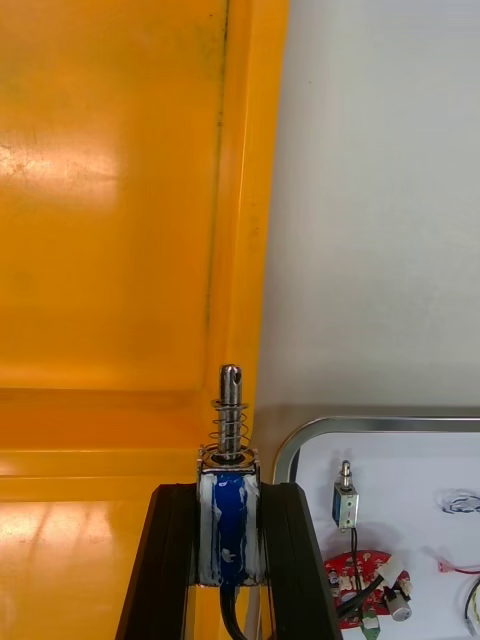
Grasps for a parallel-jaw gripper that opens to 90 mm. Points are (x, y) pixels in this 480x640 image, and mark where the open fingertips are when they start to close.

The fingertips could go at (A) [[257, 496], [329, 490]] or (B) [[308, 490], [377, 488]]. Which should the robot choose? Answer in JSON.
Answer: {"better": "B", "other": "misses"}

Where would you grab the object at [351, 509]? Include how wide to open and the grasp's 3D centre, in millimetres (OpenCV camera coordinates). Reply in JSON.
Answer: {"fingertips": [[321, 489], [365, 486]], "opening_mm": 36, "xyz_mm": [86, 135, 296]}

